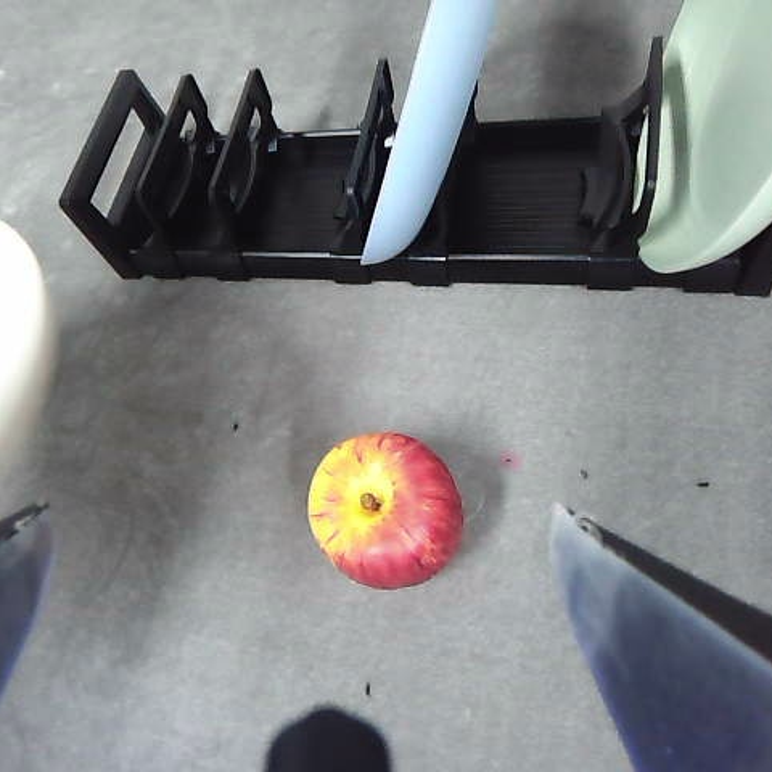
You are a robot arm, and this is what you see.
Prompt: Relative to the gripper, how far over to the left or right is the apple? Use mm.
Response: right: 30 mm

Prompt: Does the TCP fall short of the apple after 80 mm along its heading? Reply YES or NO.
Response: YES

